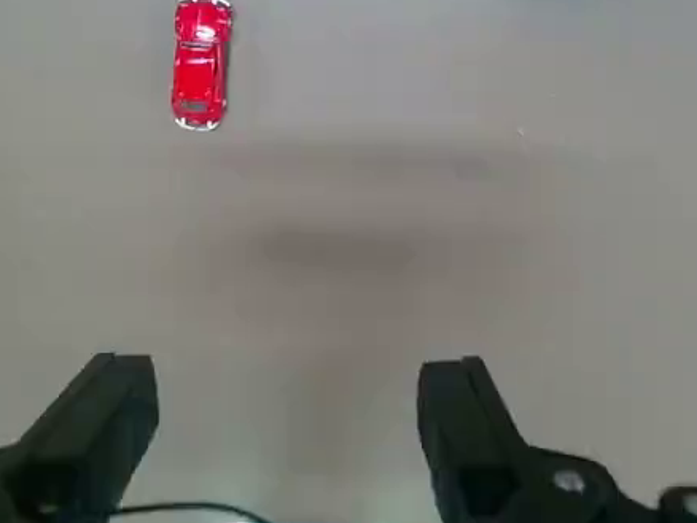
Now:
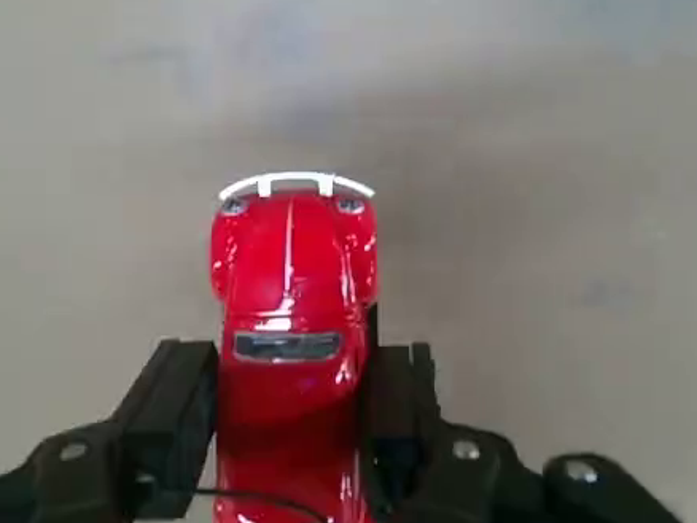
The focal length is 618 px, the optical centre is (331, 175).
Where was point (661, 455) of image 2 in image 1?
[484, 302]
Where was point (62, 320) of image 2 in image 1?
[94, 86]
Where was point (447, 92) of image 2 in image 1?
[413, 0]
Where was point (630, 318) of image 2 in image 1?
[490, 197]
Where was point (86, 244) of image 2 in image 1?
[130, 33]
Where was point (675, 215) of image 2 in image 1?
[538, 131]
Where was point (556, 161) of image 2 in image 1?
[470, 70]
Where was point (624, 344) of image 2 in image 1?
[481, 214]
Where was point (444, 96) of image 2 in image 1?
[410, 2]
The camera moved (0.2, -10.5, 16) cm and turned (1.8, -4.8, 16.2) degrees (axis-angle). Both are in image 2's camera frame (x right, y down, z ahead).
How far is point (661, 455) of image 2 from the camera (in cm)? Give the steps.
Match in image 1: (484, 302)
Lens distortion: small
Corrected for the turn = (484, 302) rotated by (-1.8, 4.8, -16.2) degrees = (574, 269)
Shift in y = 269 − 455 = -186 px
Pixels from centre = 269 − 175 = 94 px
Depth = (focal length × move down − pixels from centre × move ahead) / shift = (618 × (-10.5) − 94 × 16) / (-186) = (-6489 − 1504) / (-186) = -7993 / (-186) = 43.0 cm
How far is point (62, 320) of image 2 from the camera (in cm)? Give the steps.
Match in image 1: (94, 86)
Lens distortion: small
Corrected for the turn = (94, 86) rotated by (-1.8, 4.8, -16.2) degrees = (139, 168)
Shift in y = 168 − 320 = -152 px
Pixels from centre = 168 − 175 = -7 px
Depth = (focal length × move down − pixels from centre × move ahead) / shift = (618 × (-10.5) − (-7) × 16) / (-152) = (-6489 − (-112)) / (-152) = -6377 / (-152) = 42.0 cm
